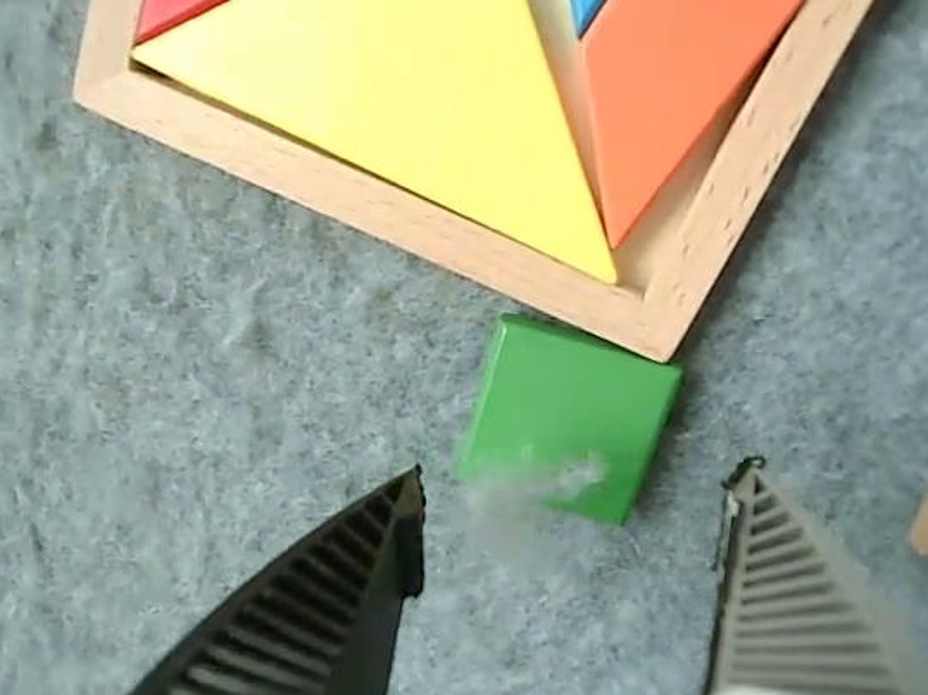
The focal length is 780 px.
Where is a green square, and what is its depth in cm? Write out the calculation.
Position in the image: (568, 418)
Endpoints: (478, 392), (655, 449)
Apparent size = √((655 - 478)² + (449 - 392)²) = 186 px
True size ≈ 3.5 cm
Distance from the camera = focal length · true size / apparent size = 780 · 3.5 / 186 = 14.7 cm
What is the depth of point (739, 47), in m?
0.121
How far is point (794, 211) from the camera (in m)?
0.137
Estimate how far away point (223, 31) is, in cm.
13.3
